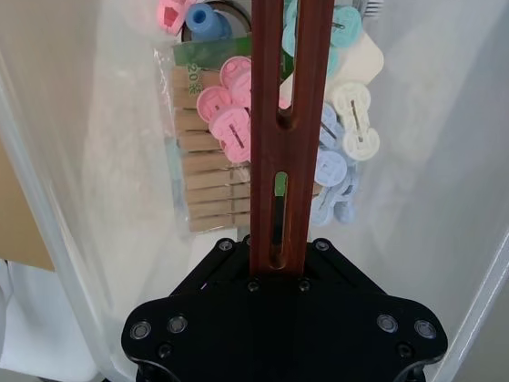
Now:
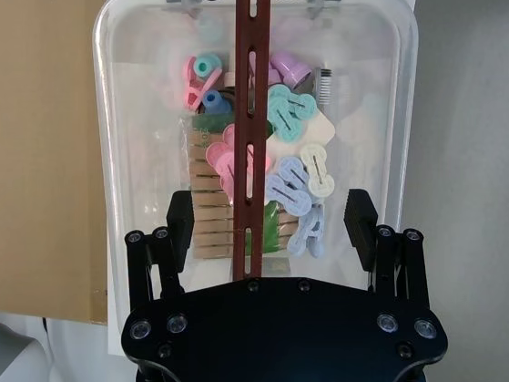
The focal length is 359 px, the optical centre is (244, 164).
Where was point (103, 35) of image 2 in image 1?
out of view
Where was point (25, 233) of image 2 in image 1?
out of view
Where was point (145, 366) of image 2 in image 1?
on the gripper
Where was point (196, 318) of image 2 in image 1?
on the gripper
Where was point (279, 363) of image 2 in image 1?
on the gripper
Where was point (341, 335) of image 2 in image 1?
on the gripper
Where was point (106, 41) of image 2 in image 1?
out of view
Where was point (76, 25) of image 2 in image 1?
out of view
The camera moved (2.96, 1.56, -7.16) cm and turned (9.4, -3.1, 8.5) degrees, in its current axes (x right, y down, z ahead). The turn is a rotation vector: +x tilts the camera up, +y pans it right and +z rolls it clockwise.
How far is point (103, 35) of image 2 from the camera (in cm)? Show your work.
In image 1: out of view, so can't triangulate
Depth by eye ≈ 22.7 cm
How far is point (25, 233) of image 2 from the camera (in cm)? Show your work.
In image 1: out of view, so can't triangulate
Depth by eye ≈ 46.5 cm
